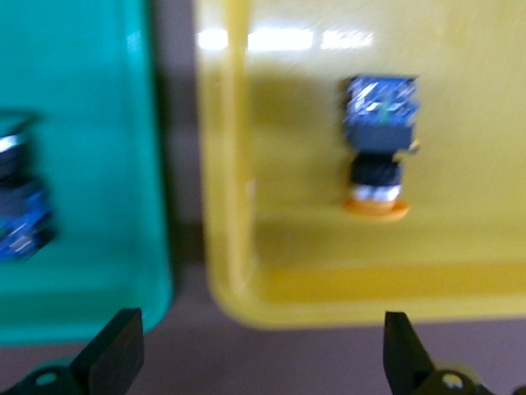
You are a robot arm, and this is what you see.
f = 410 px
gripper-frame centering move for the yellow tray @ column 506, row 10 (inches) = 5.2 to the right, 5.7 up
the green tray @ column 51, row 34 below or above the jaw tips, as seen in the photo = above
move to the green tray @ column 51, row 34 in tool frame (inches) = 4.7 to the left, 5.0 up, 2.9 forward
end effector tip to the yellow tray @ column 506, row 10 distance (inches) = 8.4
